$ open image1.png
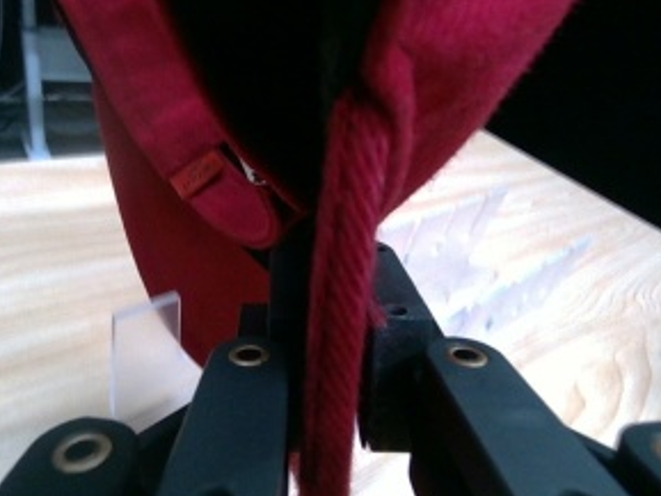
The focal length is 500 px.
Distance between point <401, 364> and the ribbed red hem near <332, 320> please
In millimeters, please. 16
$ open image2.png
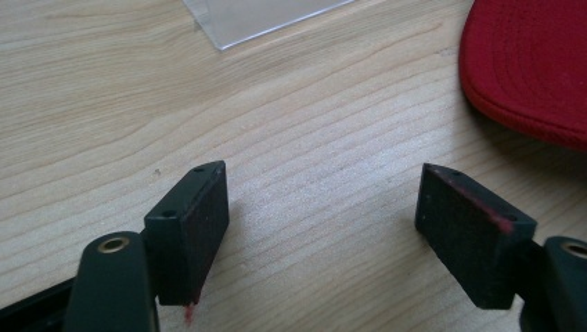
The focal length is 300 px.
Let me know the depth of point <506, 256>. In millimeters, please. 80
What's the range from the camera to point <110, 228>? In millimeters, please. 148
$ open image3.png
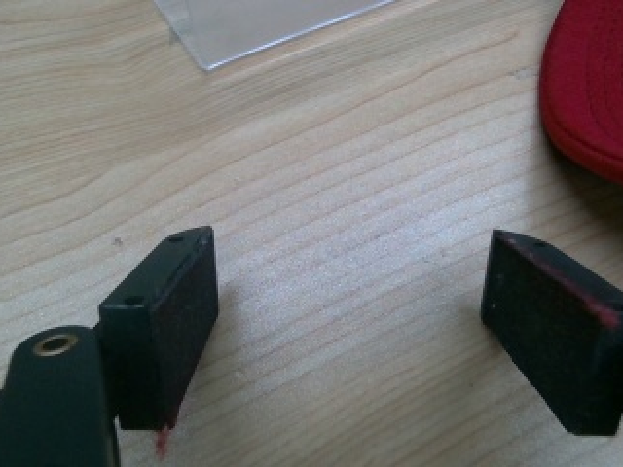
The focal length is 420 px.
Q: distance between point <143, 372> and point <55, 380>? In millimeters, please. 16
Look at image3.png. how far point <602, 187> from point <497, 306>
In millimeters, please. 109
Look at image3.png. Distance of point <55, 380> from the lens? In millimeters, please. 60
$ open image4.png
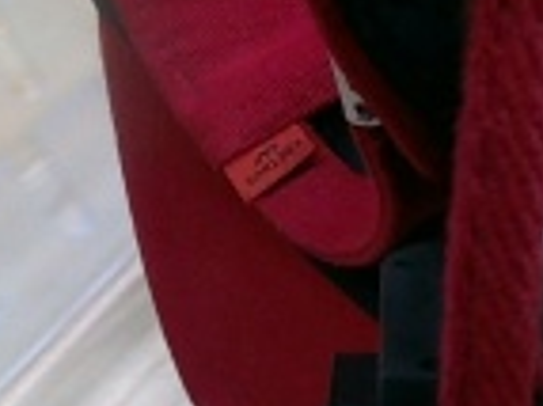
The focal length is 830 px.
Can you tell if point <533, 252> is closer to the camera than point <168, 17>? Yes
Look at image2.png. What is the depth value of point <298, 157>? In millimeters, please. 173
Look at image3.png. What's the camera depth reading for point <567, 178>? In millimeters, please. 188
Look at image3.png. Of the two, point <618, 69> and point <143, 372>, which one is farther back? point <618, 69>
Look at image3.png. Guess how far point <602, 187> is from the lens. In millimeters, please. 187
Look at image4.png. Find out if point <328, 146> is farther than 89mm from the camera Yes
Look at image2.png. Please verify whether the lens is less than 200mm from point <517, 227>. Yes
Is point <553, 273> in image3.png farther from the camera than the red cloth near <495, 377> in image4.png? Yes
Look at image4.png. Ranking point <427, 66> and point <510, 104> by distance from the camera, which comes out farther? point <427, 66>
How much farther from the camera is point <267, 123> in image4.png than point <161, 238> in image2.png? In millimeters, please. 63
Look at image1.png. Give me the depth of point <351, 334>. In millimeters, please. 67
